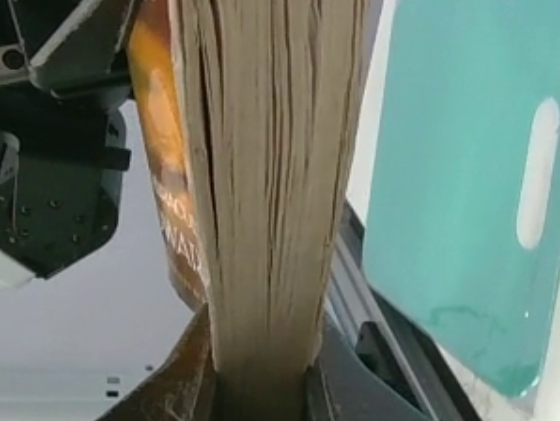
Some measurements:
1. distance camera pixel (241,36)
0.081 m
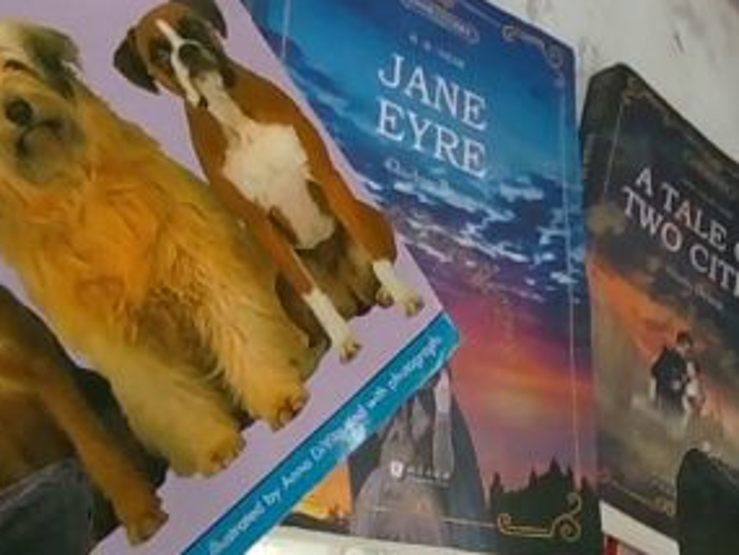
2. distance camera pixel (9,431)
0.242 m
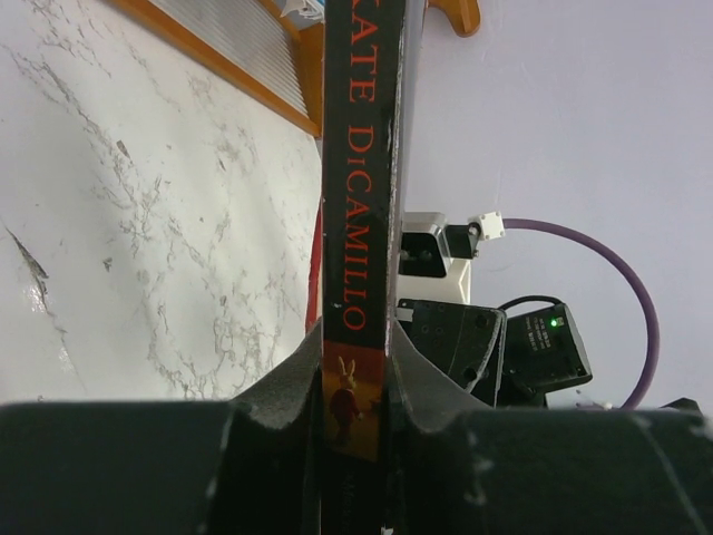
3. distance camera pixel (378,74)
0.074 m
